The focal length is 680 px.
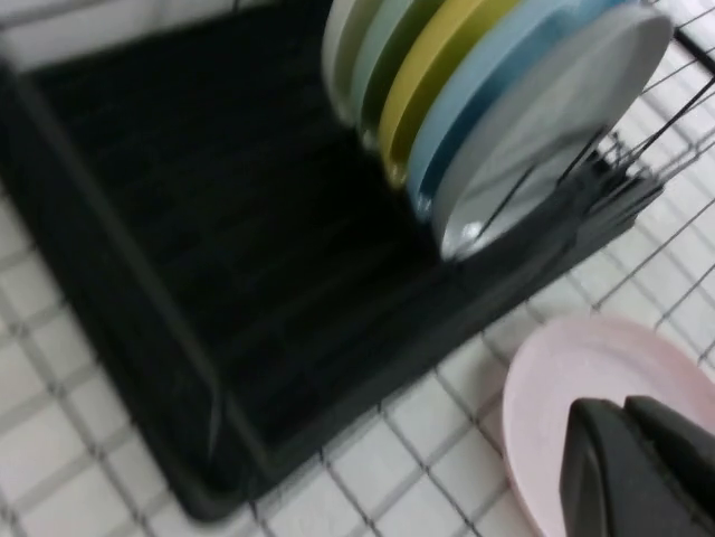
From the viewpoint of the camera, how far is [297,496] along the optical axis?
0.390m

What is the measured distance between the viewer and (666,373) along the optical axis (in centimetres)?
50.3

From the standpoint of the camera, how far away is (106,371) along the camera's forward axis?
1.272 feet

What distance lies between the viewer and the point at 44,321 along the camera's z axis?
1.319ft

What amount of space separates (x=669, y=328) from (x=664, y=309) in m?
0.017

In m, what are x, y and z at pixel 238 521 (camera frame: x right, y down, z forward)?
(-0.067, 0.135, 0.374)

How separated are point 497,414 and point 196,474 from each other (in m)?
0.201

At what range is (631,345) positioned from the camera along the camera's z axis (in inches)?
19.91

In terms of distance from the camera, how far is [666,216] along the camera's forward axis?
0.607 m

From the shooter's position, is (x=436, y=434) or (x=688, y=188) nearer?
(x=436, y=434)

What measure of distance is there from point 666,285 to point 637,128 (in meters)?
0.177

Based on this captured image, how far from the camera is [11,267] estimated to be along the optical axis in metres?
0.411

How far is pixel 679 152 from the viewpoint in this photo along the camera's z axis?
0.658m

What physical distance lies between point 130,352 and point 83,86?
20.1 cm

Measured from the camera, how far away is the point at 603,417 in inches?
4.06

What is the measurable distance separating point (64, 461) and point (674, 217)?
0.522 m

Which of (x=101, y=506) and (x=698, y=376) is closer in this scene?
(x=101, y=506)

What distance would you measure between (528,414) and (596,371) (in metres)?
0.075

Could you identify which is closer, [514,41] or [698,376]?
[514,41]

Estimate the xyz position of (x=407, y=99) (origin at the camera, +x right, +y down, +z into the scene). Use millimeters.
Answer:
(27, -102, 394)

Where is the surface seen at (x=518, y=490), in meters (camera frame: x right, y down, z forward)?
(0.095, 0.129, 0.410)
